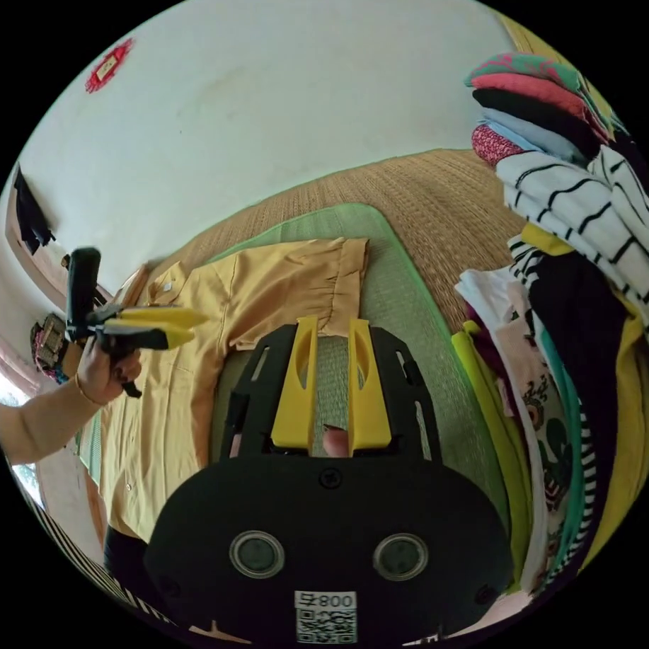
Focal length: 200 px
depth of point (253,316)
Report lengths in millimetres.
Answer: 324 millimetres
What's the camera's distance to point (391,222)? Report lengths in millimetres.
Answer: 366 millimetres
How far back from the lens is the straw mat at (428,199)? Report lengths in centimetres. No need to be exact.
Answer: 37 centimetres
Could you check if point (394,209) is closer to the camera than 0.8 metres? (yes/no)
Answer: yes
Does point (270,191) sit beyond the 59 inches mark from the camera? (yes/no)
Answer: no
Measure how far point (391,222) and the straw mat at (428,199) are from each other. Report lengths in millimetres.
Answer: 133 millimetres
